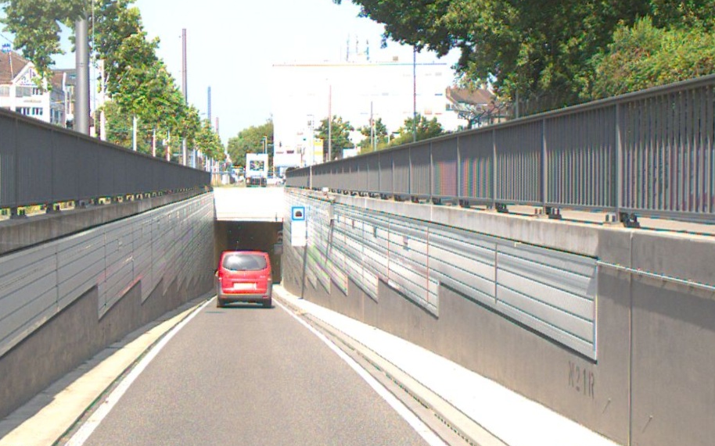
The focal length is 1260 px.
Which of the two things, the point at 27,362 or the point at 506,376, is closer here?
the point at 27,362

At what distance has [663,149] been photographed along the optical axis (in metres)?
9.39

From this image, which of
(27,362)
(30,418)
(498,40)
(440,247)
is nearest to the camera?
(30,418)

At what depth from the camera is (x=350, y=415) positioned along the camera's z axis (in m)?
11.7

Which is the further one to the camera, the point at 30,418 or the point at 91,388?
the point at 91,388

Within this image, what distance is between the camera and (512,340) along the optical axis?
13401mm

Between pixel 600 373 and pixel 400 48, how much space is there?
4555 cm

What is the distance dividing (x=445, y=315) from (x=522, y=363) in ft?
16.0

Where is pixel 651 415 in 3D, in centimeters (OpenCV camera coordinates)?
(206, 129, 904)

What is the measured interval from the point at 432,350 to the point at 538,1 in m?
24.4

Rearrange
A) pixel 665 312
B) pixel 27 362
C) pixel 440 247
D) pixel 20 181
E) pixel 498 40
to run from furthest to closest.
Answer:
pixel 498 40
pixel 440 247
pixel 20 181
pixel 27 362
pixel 665 312

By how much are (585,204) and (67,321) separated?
20.1 ft

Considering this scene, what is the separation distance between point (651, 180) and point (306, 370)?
7.34 meters

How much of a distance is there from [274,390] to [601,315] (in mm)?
4513

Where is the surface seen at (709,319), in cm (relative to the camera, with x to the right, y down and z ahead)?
(216, 56, 792)

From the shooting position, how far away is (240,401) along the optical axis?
12.5m

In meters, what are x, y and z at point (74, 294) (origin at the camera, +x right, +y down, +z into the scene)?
(-3.38, 0.81, 14.95)

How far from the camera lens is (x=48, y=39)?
23.3 m

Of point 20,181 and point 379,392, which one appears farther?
point 379,392

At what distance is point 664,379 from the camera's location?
8.77 metres

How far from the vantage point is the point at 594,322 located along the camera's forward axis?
34.3 feet

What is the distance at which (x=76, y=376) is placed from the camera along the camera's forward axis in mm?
14319

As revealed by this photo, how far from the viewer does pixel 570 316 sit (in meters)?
11.2
